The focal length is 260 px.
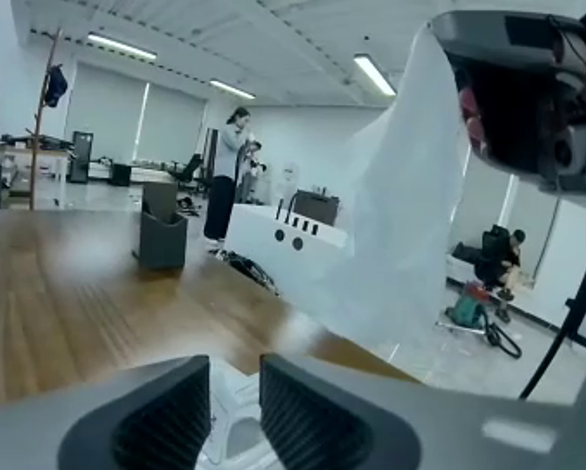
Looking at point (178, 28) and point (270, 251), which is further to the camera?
point (178, 28)

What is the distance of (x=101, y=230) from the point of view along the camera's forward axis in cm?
51.9

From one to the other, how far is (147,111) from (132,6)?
1.998 m

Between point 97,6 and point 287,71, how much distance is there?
10.326 ft

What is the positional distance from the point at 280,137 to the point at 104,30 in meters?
3.612

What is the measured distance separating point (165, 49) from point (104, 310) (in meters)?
4.787

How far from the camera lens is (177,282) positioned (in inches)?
16.65

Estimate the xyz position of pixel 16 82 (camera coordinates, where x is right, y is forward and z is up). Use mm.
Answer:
(-4727, 2528, 2790)

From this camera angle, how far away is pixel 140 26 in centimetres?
272.0

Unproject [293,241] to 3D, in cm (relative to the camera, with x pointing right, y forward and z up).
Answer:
(0.2, 221.1, -5.1)

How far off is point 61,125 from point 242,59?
359.3cm

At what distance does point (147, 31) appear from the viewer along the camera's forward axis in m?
2.859

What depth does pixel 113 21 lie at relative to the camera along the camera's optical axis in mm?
2455

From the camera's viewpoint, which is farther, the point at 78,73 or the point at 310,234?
the point at 78,73

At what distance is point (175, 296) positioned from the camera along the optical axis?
382 millimetres

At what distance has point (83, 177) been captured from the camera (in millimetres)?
3877

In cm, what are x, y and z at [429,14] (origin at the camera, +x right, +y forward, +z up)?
(145.2, 203.8, 206.0)

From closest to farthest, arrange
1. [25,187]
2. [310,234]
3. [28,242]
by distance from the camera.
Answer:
[28,242]
[310,234]
[25,187]

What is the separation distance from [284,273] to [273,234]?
358mm

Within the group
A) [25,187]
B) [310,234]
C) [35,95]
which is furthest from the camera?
[35,95]

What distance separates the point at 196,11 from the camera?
2.460 m

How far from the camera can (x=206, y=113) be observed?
176.91 inches

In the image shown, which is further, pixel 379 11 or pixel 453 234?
pixel 453 234
